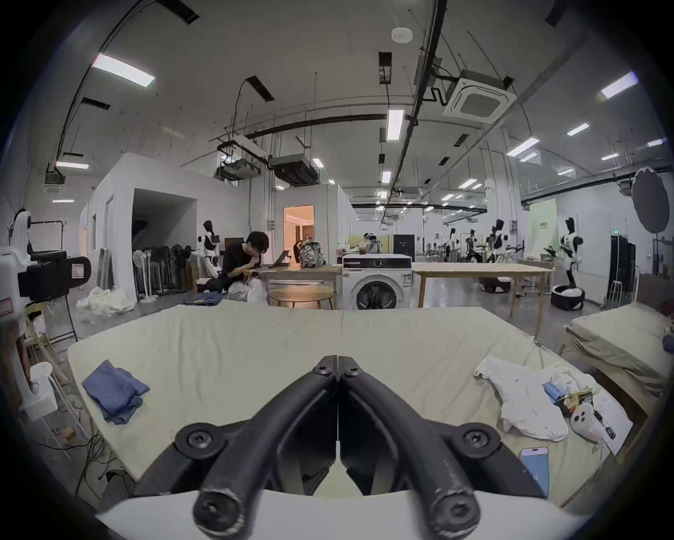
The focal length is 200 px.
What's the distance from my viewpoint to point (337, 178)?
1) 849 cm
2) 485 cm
1
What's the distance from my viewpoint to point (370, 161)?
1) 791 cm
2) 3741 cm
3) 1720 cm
1
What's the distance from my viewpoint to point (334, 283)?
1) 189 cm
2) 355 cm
1
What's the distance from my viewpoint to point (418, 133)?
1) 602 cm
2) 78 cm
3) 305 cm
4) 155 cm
1
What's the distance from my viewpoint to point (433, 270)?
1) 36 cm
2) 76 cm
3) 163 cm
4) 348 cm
3
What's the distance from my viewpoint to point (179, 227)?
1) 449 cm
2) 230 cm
1
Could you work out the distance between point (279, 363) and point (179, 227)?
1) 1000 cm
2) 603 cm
2
